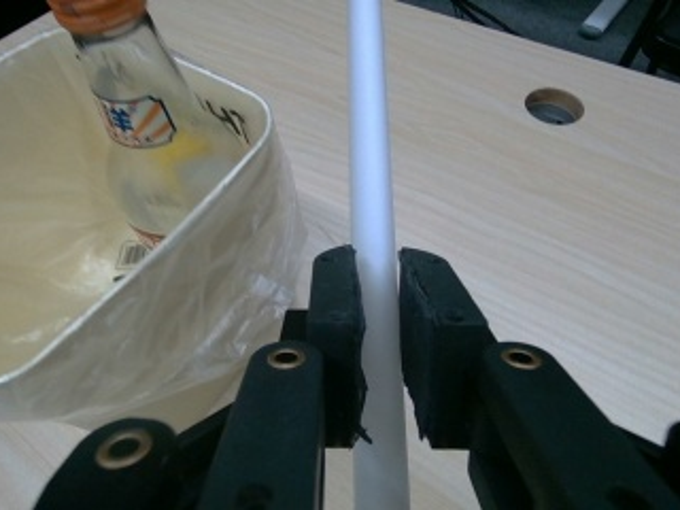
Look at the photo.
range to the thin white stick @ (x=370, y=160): 12 cm
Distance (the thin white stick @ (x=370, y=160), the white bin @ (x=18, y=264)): 26 cm
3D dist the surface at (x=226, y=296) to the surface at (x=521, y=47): 40 cm
